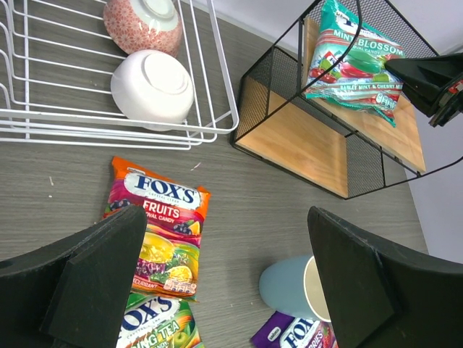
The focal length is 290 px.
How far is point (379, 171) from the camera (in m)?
0.555
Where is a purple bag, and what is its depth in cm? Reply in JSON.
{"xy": [283, 331], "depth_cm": 39.8}
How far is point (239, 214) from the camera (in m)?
0.443
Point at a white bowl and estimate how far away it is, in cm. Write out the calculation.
Position in the image: (152, 86)
Edges: (111, 81), (193, 90)
Size in pixels = √((193 - 111)² + (90 - 81)²) = 82 px
Physical size ≈ 10.2 cm
Distance = focal length × physical size / size in pixels = 290 × 10.2 / 82 = 36.1 cm
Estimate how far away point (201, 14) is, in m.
0.541
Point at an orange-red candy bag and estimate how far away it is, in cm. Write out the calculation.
Position in the image: (176, 208)
Edges: (144, 293), (161, 177)
Size in pixels = √((161 - 144)² + (293 - 177)²) = 117 px
Physical size ≈ 13.6 cm
Distance = focal length × physical size / size in pixels = 290 × 13.6 / 117 = 33.7 cm
